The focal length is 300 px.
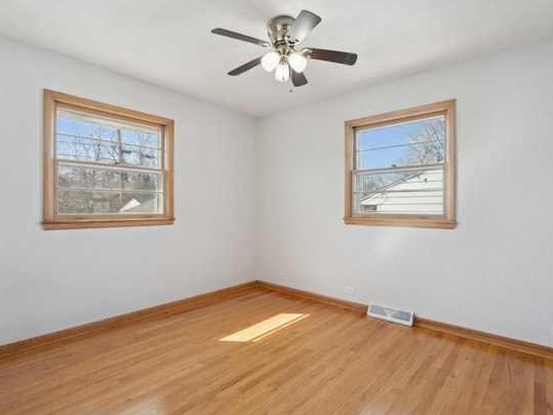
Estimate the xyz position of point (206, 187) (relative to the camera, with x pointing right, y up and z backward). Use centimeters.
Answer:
(-95, 28, -425)

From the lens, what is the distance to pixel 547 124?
2.45 metres

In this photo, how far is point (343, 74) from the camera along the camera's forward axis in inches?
128

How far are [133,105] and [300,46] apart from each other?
79.5 inches

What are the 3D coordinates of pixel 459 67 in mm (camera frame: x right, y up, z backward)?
(1836, 1405, -2920)

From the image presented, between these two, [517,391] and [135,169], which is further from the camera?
[135,169]

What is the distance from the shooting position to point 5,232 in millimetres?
2756

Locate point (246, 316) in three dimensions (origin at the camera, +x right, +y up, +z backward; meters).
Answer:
(-0.34, -1.26, -3.58)

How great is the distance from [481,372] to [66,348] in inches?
137

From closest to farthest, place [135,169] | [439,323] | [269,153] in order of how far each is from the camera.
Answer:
[439,323] → [135,169] → [269,153]

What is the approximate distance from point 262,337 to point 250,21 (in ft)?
9.13

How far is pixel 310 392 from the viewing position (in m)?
2.11

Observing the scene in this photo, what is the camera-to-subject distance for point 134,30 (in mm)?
2563

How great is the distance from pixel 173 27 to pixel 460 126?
2.78m

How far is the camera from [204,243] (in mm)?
4225

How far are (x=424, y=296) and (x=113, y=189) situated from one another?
3.60 meters

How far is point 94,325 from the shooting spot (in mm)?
3229

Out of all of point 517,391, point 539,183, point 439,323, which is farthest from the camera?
point 439,323

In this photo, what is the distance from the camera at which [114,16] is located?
2390 millimetres

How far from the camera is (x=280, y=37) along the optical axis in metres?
2.34

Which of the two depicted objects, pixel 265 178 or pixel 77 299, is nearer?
pixel 77 299

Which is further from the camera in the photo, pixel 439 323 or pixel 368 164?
pixel 368 164

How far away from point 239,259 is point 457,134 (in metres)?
3.32
